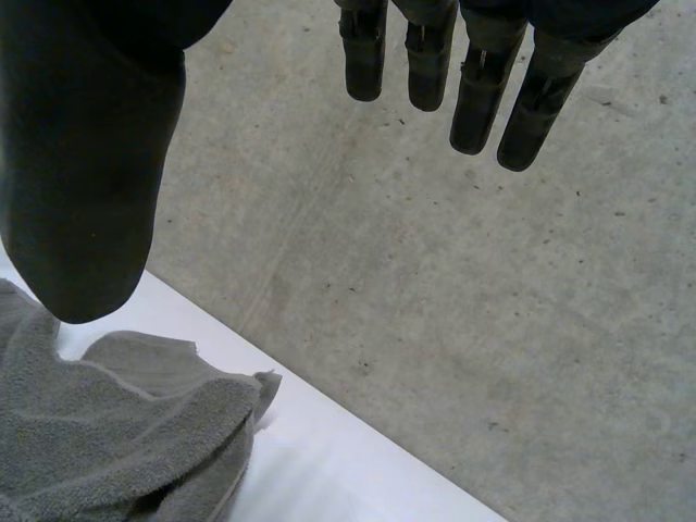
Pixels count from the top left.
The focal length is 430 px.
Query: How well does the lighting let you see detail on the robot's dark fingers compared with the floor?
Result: The fingers look dark and show little detail, while the floor is evenly lit and clearer.
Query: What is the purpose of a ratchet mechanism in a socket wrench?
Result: It lets the handle swing back freely while turning the fastener in only one direction.
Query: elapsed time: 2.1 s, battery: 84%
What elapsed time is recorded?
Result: 2.1 s
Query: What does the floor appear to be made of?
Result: Concrete
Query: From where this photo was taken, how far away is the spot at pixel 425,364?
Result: The depth is 634mm.
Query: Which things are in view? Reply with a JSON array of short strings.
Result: ["black robotic fingers", "grey cloth", "white surface", "grey floor"]
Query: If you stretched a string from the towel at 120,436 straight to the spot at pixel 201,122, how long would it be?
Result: I'd say 525mm.
